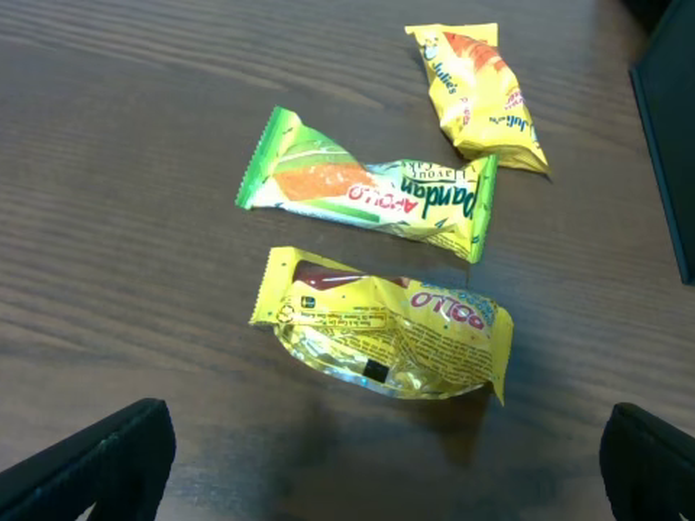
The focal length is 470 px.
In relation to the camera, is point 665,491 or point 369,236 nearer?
point 665,491

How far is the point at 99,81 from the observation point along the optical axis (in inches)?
11.43

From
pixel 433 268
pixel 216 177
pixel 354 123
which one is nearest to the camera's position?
pixel 433 268

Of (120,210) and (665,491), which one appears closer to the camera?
(665,491)

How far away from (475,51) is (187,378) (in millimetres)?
232

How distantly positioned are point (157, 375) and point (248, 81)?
0.187 metres

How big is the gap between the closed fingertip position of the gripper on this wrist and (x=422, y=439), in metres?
0.101

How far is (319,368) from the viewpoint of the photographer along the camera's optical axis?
19.8 centimetres

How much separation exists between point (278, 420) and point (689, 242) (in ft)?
0.727

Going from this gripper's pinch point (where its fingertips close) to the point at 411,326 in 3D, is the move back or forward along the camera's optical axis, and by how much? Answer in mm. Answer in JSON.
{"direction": "forward", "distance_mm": 88}

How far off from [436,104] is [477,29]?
0.066 metres

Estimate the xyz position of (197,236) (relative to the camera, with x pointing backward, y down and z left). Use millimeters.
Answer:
(-234, -12, 72)

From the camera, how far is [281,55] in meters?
0.311

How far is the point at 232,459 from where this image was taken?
0.181 m

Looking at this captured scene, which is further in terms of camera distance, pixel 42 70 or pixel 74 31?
pixel 74 31

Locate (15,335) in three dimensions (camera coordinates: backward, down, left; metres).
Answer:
(-0.205, 0.031, 0.138)

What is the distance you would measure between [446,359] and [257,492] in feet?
0.281

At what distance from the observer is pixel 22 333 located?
0.206 m

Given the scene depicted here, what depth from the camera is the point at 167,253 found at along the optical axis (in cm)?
22.8

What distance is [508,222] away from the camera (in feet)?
0.805

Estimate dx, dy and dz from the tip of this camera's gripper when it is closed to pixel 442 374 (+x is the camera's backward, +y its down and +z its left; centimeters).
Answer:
(-8.6, 1.0, -3.0)

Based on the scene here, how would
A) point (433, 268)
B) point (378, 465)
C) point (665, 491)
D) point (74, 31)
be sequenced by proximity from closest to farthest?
1. point (665, 491)
2. point (378, 465)
3. point (433, 268)
4. point (74, 31)

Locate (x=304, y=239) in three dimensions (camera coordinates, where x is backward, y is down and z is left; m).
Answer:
(-0.235, -0.010, 0.020)

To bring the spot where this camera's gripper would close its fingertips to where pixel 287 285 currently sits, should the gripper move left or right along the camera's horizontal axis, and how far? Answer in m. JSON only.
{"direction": "left", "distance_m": 0.031}

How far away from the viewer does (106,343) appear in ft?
0.670

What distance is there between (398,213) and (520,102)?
103 mm

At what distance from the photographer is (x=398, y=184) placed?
22.4cm
